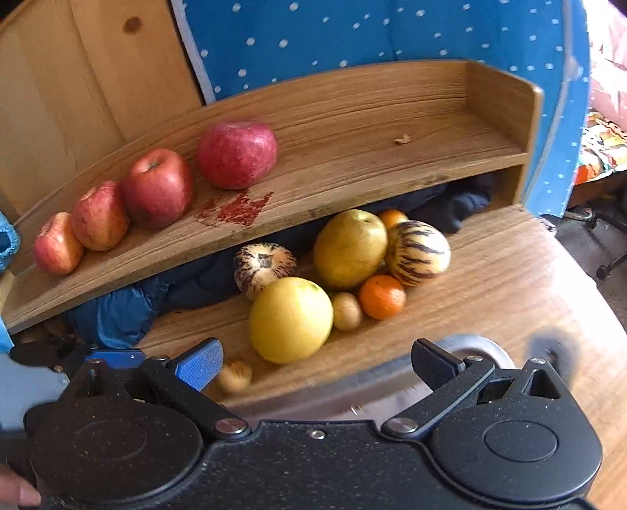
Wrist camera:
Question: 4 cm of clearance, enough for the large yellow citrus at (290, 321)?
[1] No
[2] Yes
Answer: [1]

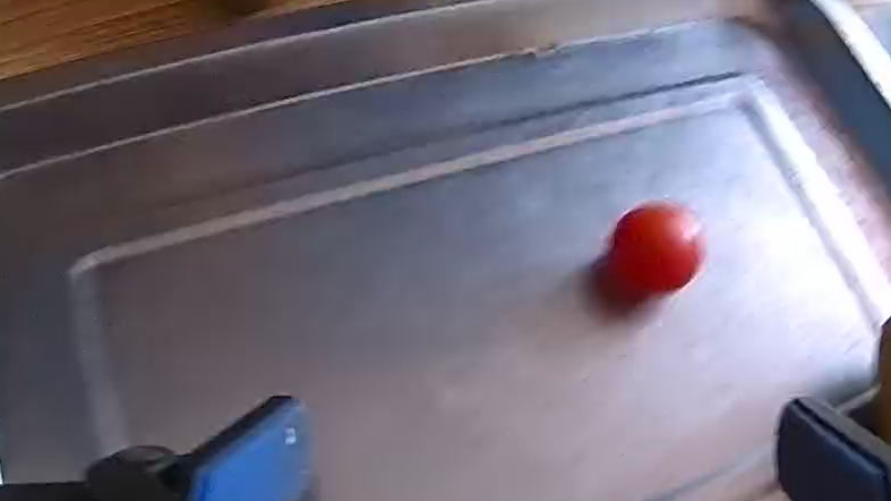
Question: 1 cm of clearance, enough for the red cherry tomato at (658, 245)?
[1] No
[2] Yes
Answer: [1]

